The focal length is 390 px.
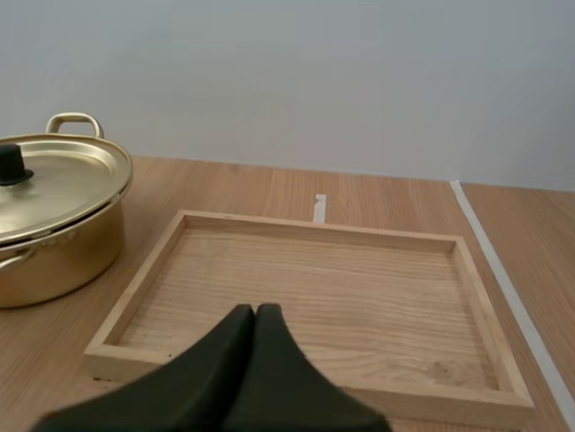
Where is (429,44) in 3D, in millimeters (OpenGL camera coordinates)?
(145, 176, -385)

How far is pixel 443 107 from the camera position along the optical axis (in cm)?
41.8

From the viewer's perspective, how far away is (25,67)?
0.455 m

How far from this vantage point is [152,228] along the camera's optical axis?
1.220 feet

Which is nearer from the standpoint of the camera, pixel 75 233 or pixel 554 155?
pixel 75 233

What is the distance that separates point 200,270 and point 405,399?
0.589 ft

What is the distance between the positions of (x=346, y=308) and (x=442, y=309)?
0.072 metres

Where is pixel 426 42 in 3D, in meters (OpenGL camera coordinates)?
(0.141, 0.177, -0.385)

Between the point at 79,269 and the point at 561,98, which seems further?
the point at 561,98

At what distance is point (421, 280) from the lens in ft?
1.009

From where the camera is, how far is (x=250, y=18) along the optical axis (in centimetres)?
39.4

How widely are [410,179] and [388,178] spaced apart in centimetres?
2.8

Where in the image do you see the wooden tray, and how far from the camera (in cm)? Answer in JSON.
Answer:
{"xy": [308, 274], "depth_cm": 31.1}

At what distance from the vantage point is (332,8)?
14.93 inches

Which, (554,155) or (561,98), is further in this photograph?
(554,155)

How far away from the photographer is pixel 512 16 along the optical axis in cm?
36.2

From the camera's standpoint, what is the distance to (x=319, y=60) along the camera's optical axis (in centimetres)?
40.9

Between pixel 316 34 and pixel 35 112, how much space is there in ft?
1.186
